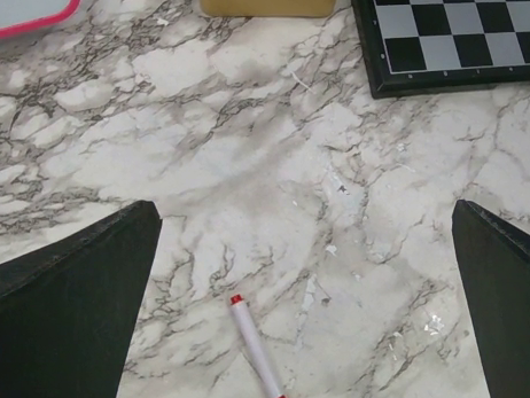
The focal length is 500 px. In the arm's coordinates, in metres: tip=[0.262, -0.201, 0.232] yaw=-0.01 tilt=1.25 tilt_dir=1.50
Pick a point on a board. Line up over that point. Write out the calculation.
Board: at (490, 5)
Spot straight below the gripper: (252, 285)
Error right in the image: about 0.199 m
Error up in the image: about 0.246 m
Image right, in the arm's axes = (cos(yaw), sin(yaw)) = (cos(-0.01), sin(-0.01)) = (1.000, -0.010)
Image up, in the arm's axes = (-sin(yaw), cos(yaw)) = (0.010, 1.000)
Move = error right * image right + error up * image up = 0.199 * (1.000, -0.010) + 0.246 * (0.010, 1.000) = (0.201, 0.244) m
Goal = tip + move = (0.262, -0.201) + (0.201, 0.244) = (0.463, 0.043) m
Length of the move = sqrt(0.201^2 + 0.244^2) = 0.316 m
Lined up before moving (within 0.02 m)? 0.316 >= 0.02, so no
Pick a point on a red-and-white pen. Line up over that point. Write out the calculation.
Red-and-white pen: at (240, 311)
Spot straight below the gripper: (252, 285)
Error right in the image: about -0.009 m
Error up in the image: about -0.018 m
Image right, in the arm's axes = (cos(yaw), sin(yaw)) = (cos(-0.01), sin(-0.01)) = (1.000, -0.010)
Image up, in the arm's axes = (-sin(yaw), cos(yaw)) = (0.010, 1.000)
Move = error right * image right + error up * image up = -0.009 * (1.000, -0.010) + (-0.018) * (0.010, 1.000) = (-0.009, -0.018) m
Goal = tip + move = (0.262, -0.201) + (-0.009, -0.018) = (0.253, -0.219) m
Length of the move = sqrt((-0.009)^2 + (-0.018)^2) = 0.02012 m
Lined up before moving (within 0.02 m)? 0.02012 >= 0.02, so no
